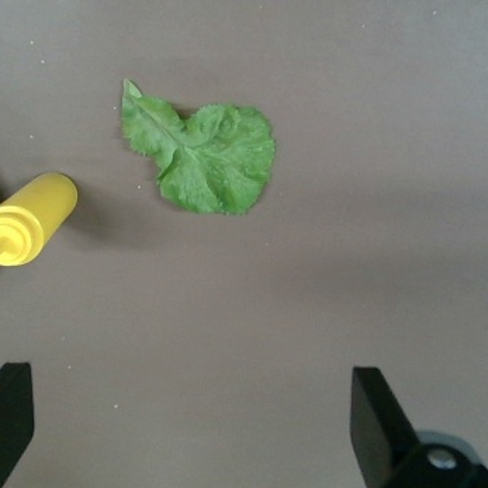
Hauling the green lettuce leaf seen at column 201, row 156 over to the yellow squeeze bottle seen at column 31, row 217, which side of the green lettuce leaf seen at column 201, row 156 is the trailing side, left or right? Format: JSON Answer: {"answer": "right"}
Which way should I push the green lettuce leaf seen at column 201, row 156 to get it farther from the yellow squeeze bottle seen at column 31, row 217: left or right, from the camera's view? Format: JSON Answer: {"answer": "right"}
